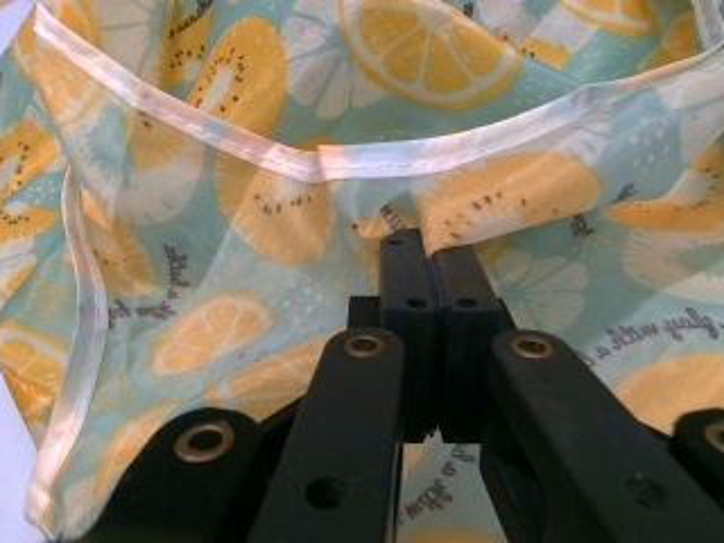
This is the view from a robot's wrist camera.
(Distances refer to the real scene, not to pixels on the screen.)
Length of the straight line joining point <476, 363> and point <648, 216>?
I'd say 7.1 centimetres.
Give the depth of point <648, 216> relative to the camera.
11.7 centimetres, roughly.
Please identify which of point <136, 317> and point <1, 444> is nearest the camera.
Looks like point <136, 317>.
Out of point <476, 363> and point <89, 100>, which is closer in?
Point <476, 363>, it seems.
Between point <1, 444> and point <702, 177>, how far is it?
Straight line: 23.1 centimetres.
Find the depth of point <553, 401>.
About 5.9 centimetres.
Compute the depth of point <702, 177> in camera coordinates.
The depth is 12.1 centimetres.
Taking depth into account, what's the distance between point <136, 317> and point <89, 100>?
Close to 5.9 centimetres.
